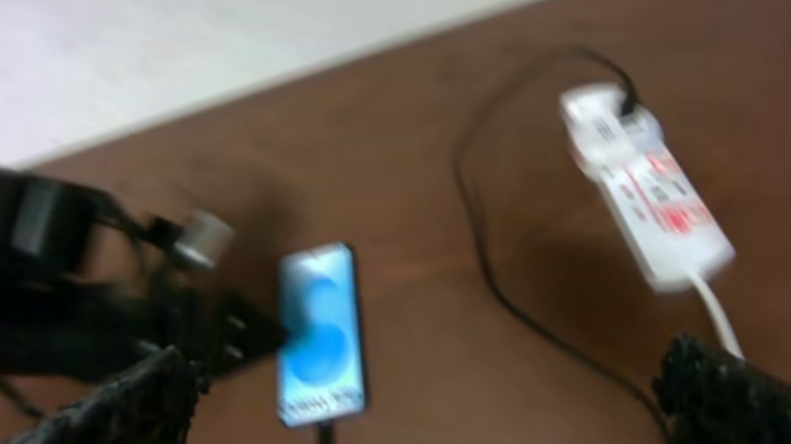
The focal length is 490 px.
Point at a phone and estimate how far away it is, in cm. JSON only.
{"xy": [321, 393], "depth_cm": 40.6}
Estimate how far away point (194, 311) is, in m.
0.34
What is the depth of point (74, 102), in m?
0.64
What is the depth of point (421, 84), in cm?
59.3
